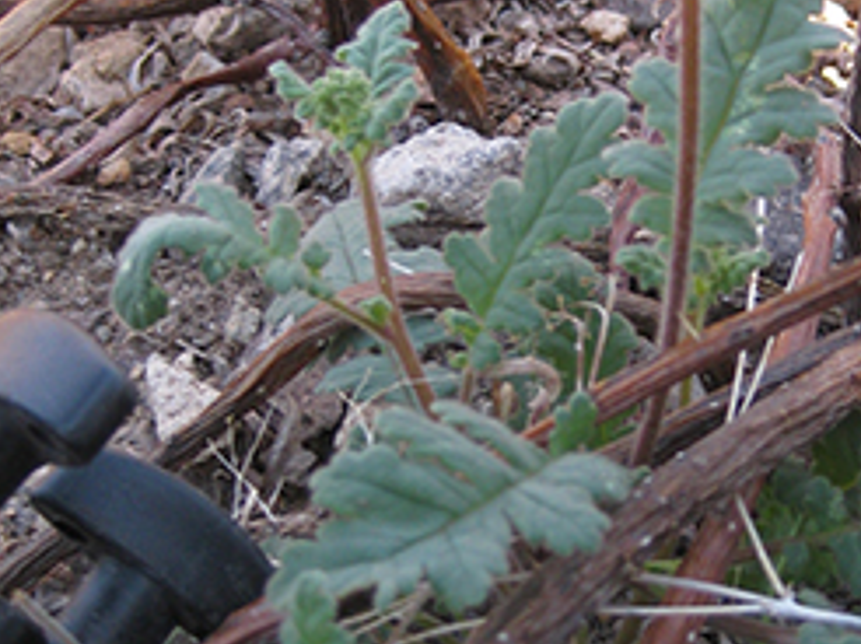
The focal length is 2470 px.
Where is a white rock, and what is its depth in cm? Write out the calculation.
Pixel: (446, 169)
Opposite edges: (376, 180), (519, 159)
Apparent span = sqrt((519 - 376)^2 + (180 - 159)^2) = 145 px
True span ≈ 3.1 cm
Distance = focal length * true span / apparent span = 2470 * 3.1 / 145 = 52.8 cm
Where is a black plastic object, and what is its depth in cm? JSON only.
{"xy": [124, 600], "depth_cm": 41.9}
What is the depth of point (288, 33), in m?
0.588
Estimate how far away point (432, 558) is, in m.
0.353
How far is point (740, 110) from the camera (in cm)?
41.7
